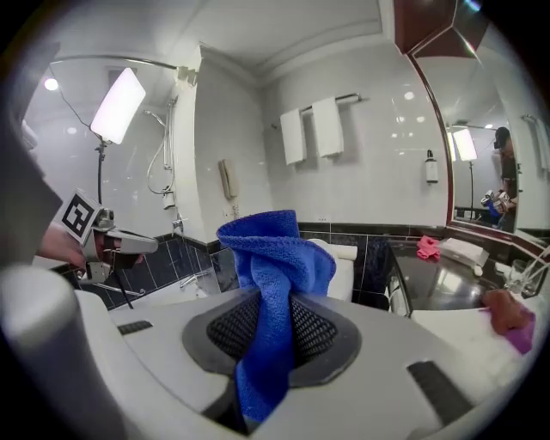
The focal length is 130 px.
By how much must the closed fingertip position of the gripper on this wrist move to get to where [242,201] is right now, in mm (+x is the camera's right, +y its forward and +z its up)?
(-204, 695, 196)

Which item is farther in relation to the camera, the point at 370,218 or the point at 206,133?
the point at 370,218

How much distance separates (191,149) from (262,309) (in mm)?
766

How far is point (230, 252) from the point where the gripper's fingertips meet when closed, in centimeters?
68.9

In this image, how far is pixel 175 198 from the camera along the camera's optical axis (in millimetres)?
834

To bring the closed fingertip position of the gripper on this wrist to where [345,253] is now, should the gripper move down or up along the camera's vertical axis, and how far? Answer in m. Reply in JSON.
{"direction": "down", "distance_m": 0.119}

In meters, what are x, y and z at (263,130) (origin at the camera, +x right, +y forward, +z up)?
(-0.102, 0.912, 0.757)

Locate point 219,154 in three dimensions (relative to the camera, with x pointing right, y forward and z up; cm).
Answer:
(-31.6, 64.3, 39.1)

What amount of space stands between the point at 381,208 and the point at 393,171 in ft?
0.688

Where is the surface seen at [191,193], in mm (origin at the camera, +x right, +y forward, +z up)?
(-458, 620, 164)

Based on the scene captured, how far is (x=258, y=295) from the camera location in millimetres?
91

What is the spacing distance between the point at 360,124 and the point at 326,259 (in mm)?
856

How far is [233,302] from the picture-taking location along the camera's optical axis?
0.072 metres

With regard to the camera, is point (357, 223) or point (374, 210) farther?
point (357, 223)

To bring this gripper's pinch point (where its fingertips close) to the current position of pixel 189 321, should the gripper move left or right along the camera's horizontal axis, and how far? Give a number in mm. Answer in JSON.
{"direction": "left", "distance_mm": 35}

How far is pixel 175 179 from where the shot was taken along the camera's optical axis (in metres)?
0.777

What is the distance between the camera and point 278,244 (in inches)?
3.64

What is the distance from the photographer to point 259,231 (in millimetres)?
107

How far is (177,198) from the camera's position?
81.4 cm

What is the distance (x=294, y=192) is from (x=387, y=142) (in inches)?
25.54

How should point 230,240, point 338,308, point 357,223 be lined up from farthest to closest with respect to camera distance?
point 357,223, point 230,240, point 338,308

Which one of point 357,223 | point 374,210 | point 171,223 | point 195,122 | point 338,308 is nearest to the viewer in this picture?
point 338,308

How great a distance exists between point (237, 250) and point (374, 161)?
815mm

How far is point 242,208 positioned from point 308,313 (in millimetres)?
783

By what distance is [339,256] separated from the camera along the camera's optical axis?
2.394 ft

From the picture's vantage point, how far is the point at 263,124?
0.901 metres

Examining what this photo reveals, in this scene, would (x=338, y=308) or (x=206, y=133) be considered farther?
(x=206, y=133)
